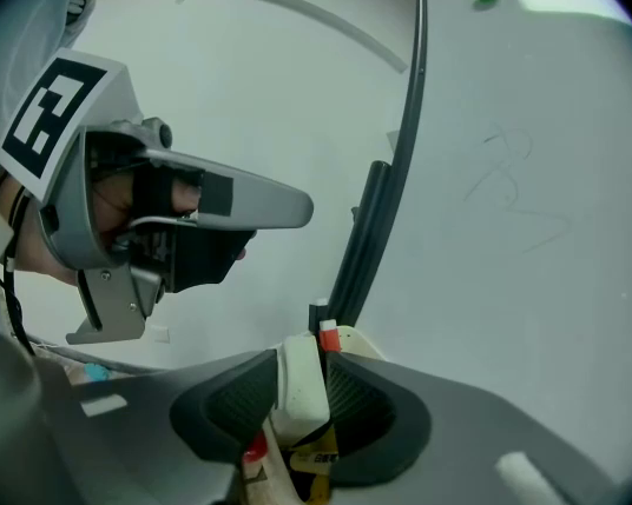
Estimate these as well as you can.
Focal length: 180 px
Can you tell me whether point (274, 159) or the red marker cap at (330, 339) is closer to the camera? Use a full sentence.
Looking at point (274, 159) and the red marker cap at (330, 339), the camera sits closer to the red marker cap at (330, 339).

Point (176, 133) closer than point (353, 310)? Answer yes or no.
No

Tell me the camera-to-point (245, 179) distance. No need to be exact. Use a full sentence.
The distance between the lens and point (245, 179) is 0.09 meters.

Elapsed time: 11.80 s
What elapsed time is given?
11.80 s

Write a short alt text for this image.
Gripper holding a white object by a whiteboard

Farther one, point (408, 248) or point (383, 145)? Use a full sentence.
Ranking point (408, 248) and point (383, 145) by depth, the farther comes out as point (383, 145).

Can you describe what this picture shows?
A gripper's dark jaws are around a white block-like object above a holder containing markers, next to a whiteboard with faint writing, while a hand wearing another gripper device with a black-and-white square tag is at the left.

